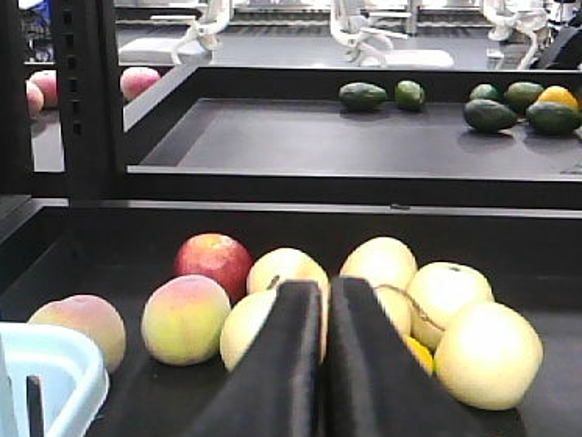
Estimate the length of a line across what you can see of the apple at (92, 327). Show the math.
Real span ≈ 7.2 cm
Opposite edges: (51, 301), (125, 348)
Span in the image = √((125 − 51)² + (348 − 301)²) = 88 px
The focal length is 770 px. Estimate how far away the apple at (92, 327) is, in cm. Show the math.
Depth = focal length × real span / span in the image = 770 × 7.2 / 88 = 63.0 cm
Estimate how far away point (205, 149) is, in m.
1.265
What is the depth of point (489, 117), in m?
1.373
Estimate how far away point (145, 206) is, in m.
0.853
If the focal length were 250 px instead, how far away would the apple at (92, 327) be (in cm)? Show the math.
Depth = focal length × real span / span in the image = 250 × 7.2 / 88 = 20.5 cm
